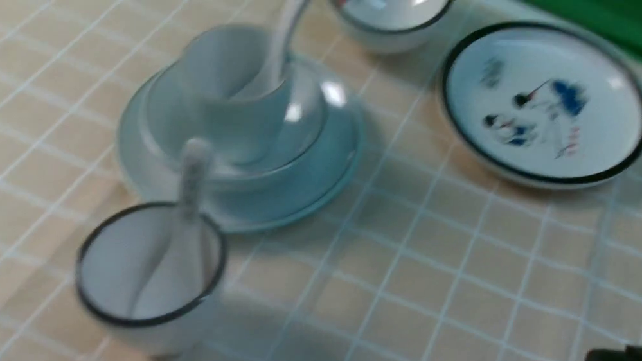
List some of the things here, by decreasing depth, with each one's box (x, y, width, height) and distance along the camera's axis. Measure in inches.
white plate: [118, 59, 244, 174], 17.5 in
white spoon: [233, 0, 76, 98], 15.9 in
white cup: [177, 24, 117, 141], 15.7 in
white spoon: [130, 138, 83, 181], 13.9 in
white cup: [76, 202, 152, 154], 13.2 in

